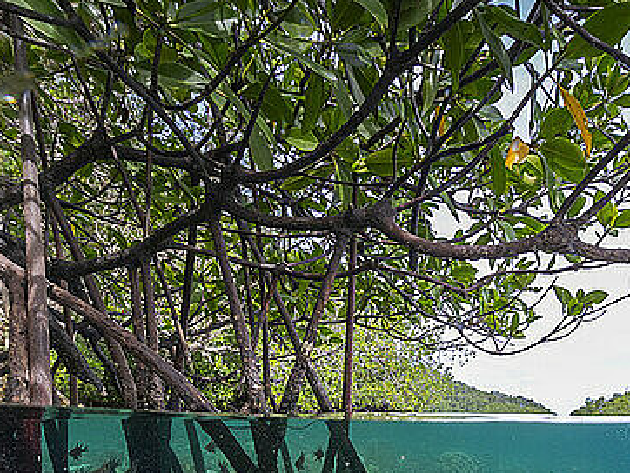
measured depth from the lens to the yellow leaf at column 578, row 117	0.660 m
